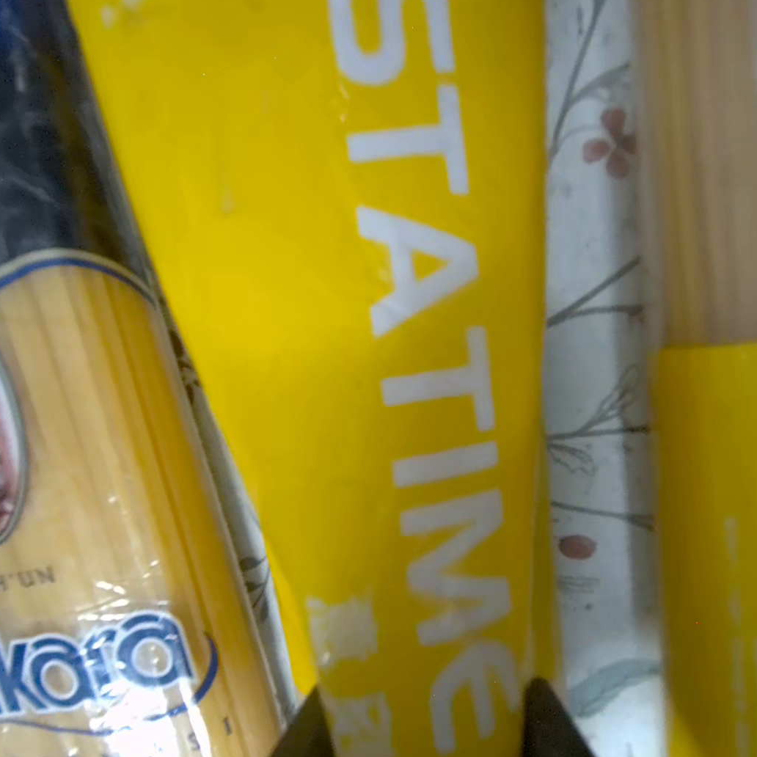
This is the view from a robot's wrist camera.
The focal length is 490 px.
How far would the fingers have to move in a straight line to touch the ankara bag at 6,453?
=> About 9.7 centimeters
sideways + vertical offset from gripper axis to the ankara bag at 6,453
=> Left 8.6 centimeters, then up 3.7 centimeters
